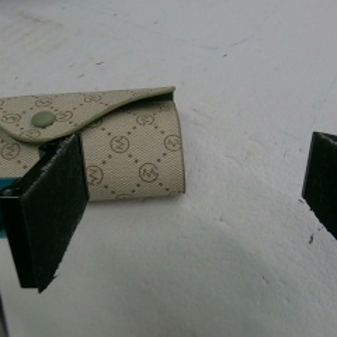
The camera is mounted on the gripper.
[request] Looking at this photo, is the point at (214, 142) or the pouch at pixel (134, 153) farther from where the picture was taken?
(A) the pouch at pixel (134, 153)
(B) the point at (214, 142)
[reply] (B)
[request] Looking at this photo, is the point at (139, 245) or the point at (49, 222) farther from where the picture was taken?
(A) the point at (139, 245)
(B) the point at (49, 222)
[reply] (A)
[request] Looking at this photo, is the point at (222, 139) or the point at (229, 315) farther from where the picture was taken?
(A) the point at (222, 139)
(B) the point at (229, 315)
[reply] (A)
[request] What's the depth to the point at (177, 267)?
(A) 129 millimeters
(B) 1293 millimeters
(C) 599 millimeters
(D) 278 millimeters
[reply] (A)
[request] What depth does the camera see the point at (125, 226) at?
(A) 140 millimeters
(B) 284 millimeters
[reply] (A)
